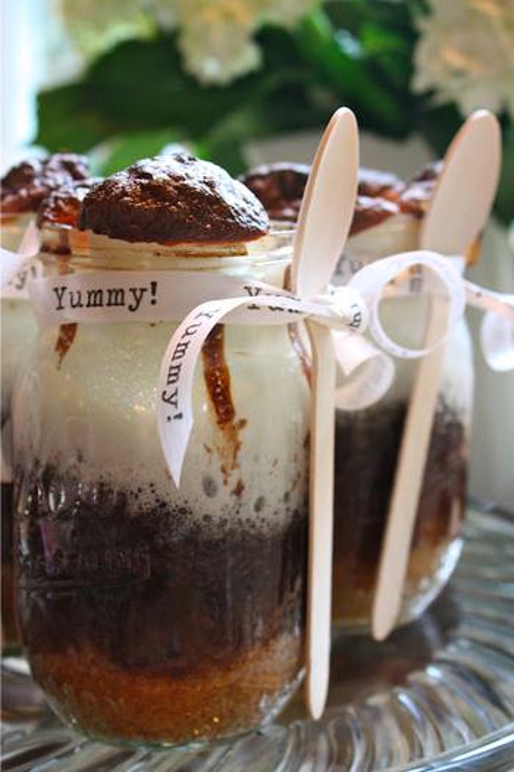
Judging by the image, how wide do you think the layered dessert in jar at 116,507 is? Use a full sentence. In reality, the layered dessert in jar at 116,507 is 0.076 meters wide.
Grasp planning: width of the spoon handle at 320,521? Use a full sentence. Edge to edge, the spoon handle at 320,521 spans 0.007 meters.
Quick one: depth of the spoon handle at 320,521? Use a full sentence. The depth of the spoon handle at 320,521 is 0.538 meters.
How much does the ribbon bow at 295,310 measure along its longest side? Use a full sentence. Lengthwise, the ribbon bow at 295,310 comes in at around 0.083 meters.
